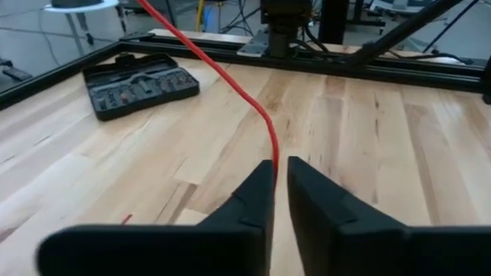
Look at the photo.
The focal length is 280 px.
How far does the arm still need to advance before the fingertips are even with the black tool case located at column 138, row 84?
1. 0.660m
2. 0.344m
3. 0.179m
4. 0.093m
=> 2.
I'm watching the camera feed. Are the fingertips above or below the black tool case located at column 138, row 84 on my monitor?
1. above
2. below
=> 2.
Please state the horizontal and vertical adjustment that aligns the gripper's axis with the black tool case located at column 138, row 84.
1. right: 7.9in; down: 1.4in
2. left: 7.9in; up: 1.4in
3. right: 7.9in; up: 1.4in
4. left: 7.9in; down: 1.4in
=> 4.
